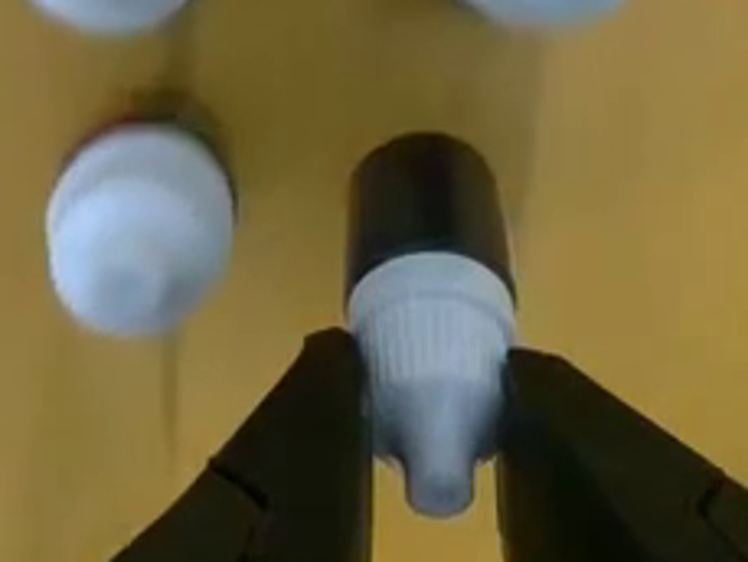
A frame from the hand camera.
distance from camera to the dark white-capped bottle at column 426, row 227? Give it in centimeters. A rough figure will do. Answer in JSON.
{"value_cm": 11}

